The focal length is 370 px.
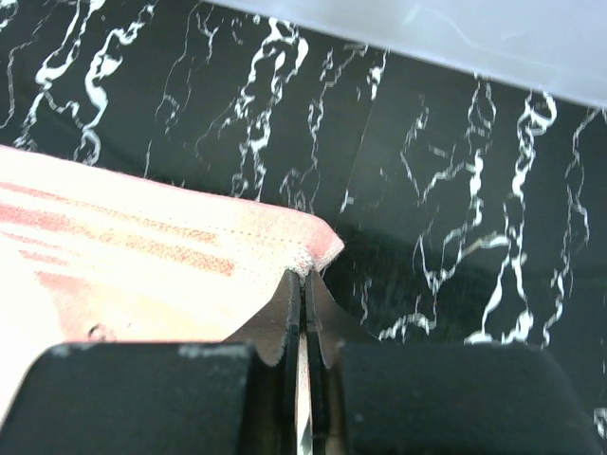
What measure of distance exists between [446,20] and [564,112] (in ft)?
0.414

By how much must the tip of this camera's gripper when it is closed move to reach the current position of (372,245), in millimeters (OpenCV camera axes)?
(51, -9, 131)

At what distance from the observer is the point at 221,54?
301 mm

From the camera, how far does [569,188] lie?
0.286 m

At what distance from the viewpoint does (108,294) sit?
244mm

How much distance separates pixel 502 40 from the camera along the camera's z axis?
26.1 cm

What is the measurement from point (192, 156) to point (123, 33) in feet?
0.404

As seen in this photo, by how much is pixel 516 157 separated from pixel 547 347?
0.145m

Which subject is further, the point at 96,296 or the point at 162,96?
the point at 162,96

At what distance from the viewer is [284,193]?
285 mm

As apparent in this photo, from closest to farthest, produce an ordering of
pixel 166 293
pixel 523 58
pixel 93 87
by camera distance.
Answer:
pixel 166 293, pixel 523 58, pixel 93 87

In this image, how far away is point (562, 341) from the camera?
0.270 meters

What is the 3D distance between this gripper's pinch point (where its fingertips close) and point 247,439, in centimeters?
11.0

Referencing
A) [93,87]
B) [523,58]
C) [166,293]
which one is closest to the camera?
[166,293]

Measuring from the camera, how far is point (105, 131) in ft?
0.958

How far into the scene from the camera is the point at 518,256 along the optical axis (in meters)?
0.279

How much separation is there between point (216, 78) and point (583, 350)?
0.349 m

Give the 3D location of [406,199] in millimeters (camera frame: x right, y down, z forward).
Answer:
(76, -25, 285)

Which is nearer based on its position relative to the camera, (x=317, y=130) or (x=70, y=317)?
(x=70, y=317)

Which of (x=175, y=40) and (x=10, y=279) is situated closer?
(x=10, y=279)

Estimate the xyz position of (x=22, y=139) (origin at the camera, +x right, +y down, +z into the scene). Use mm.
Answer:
(-226, -73, 291)

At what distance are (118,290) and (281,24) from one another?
0.242m

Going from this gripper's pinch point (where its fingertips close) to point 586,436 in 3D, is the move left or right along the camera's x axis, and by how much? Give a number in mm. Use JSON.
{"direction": "right", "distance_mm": 24}

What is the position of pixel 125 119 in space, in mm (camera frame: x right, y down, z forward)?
(-145, -89, 293)

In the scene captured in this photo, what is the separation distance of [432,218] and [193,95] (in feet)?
0.692

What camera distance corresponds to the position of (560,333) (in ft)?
0.890

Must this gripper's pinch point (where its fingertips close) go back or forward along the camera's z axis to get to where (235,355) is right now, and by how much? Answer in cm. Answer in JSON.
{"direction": "back", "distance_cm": 11.4}
